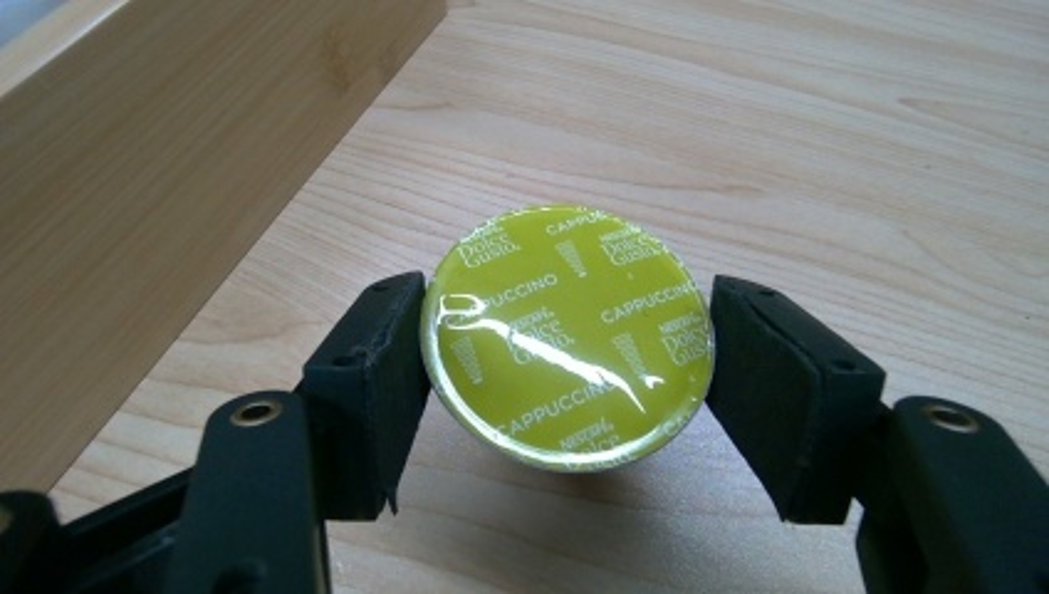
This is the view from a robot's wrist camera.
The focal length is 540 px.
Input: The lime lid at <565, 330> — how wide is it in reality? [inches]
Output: 1.8 in
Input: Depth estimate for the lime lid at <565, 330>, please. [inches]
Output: 3.3 in
